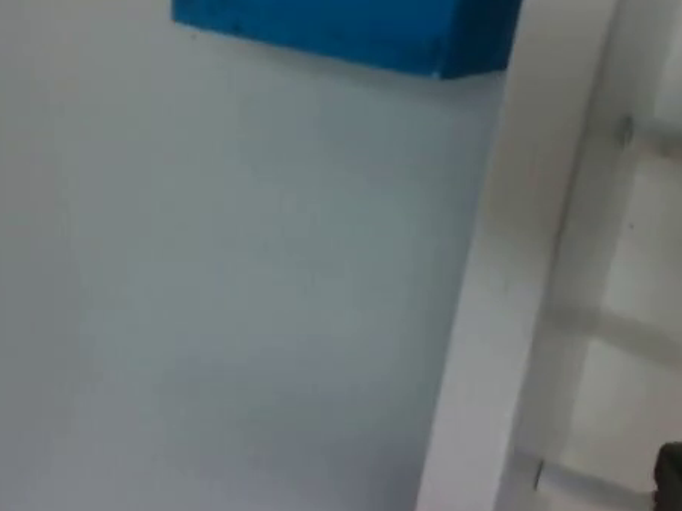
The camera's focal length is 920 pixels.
For the log: distance between the spot at pixel <629, 507> and the spot at pixel <44, 396>?
a: 16.7 cm
b: 58.4 cm
c: 31.2 cm
a
Work out how far the spot at pixel <658, 313> is from the camera's viewpoint.
a: 25.9 cm
b: 18.4 cm
c: 13.1 cm
b
how far away is the spot at pixel <124, 224> from the spot at pixel <654, 164>
a: 65.2 cm
b: 6.2 cm
c: 29.8 cm
d: 13.6 cm
d
